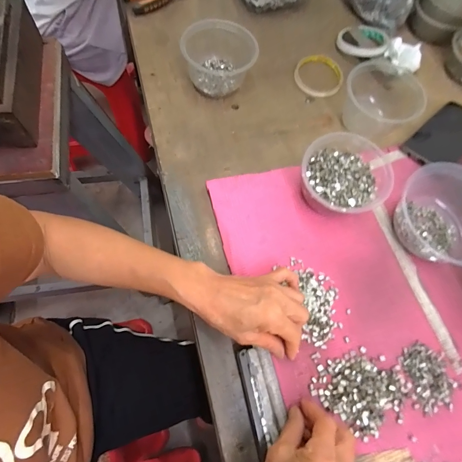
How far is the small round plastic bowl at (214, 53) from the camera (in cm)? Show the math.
Opposite edges: (179, 48), (258, 48)
Actual size ~ 12.6 cm
Size in pixels = 258 - 179 = 79 px
Focal length ~ 300 px
Distance from the camera = focal length * actual size / size in pixels = 300 * 12.6 / 79 = 47.8 cm
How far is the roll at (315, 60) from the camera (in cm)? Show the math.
Opposite edges: (293, 76), (343, 76)
Actual size ~ 8.5 cm
Size in pixels = 343 - 293 = 50 px
Distance from the camera = focal length * actual size / size in pixels = 300 * 8.5 / 50 = 51.0 cm
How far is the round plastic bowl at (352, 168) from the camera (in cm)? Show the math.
Opposite edges: (300, 173), (393, 173)
Actual size ~ 12.4 cm
Size in pixels = 393 - 300 = 93 px
Distance from the camera = focal length * actual size / size in pixels = 300 * 12.4 / 93 = 40.0 cm
